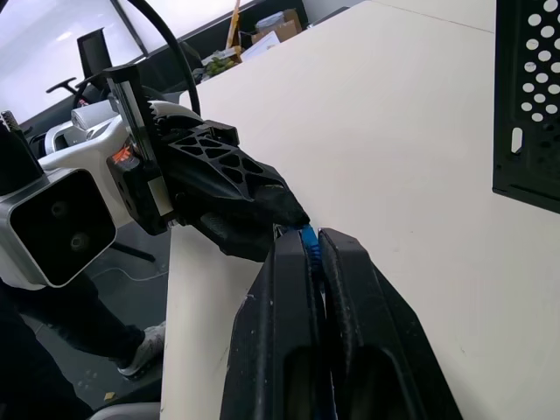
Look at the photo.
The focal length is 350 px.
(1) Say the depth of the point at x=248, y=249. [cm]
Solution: Roughly 14.3 centimeters.
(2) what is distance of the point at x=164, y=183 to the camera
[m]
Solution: 0.160 meters or so.
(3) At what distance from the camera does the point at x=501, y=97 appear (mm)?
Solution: Approximately 169 millimeters.
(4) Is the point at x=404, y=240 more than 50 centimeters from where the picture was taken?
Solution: No
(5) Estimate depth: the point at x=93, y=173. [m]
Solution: 0.167 meters.
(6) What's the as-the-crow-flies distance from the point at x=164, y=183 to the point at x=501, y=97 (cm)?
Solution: About 17.0 centimeters apart.
